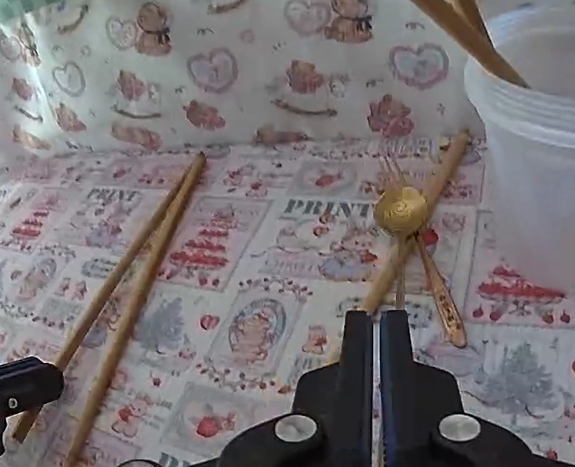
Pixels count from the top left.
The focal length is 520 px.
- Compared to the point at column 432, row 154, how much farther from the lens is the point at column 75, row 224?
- 0.055 m
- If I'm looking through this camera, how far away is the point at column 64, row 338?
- 0.277 m
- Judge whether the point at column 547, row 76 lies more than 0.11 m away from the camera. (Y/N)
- Y
